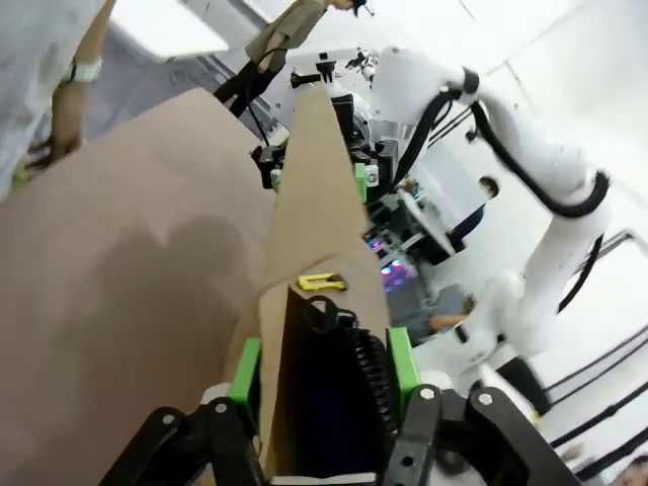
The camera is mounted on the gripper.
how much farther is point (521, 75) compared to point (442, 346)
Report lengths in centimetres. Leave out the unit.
243.7
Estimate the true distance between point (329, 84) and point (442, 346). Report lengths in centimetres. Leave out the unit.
69.8
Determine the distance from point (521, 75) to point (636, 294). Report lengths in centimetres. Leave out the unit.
259.8
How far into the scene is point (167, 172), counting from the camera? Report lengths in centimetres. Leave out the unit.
45.2
